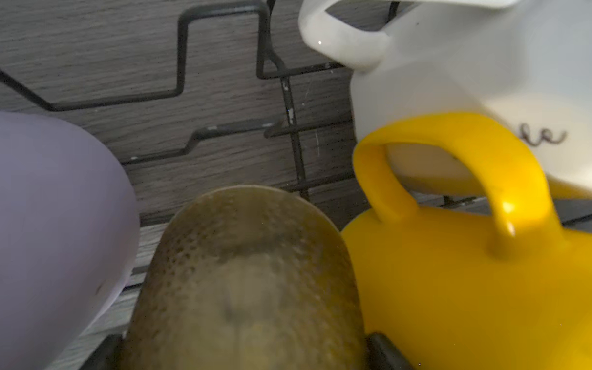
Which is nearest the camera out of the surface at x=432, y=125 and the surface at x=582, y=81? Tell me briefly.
The surface at x=582, y=81 is the nearer one.
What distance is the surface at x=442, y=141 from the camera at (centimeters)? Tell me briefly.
Approximately 10.0cm.
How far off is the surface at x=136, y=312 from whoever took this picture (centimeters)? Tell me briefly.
Looks like 8.1cm.
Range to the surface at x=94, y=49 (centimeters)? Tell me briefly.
14.3cm from the camera.
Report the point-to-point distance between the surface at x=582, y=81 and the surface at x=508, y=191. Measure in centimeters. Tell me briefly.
Roughly 2.6cm.
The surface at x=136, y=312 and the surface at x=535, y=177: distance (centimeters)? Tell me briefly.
Best guess: 10.6cm.
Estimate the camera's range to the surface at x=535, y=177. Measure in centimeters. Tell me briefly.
About 9.2cm.
